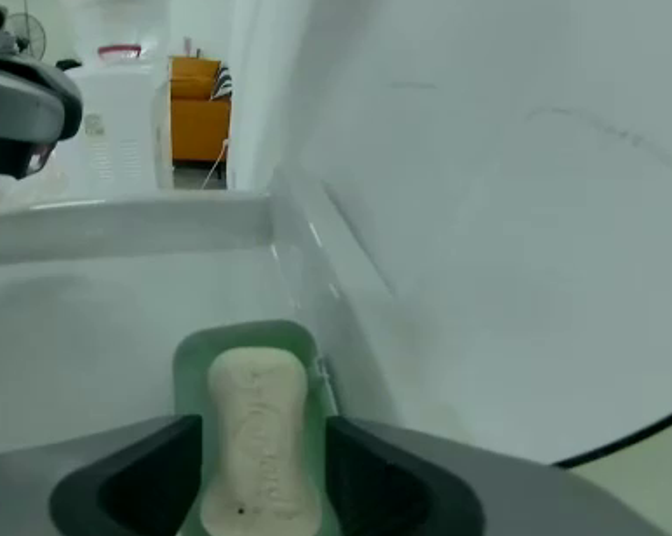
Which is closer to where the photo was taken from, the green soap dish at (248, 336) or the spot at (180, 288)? the green soap dish at (248, 336)
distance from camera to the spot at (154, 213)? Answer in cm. That's 17.5 centimeters.
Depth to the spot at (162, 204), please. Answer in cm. 17.7 centimeters from the camera.
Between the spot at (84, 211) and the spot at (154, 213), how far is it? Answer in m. 0.060 meters or so.
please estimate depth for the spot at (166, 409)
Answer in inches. 4.1 inches.
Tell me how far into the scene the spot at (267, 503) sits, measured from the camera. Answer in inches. 2.9 inches from the camera.
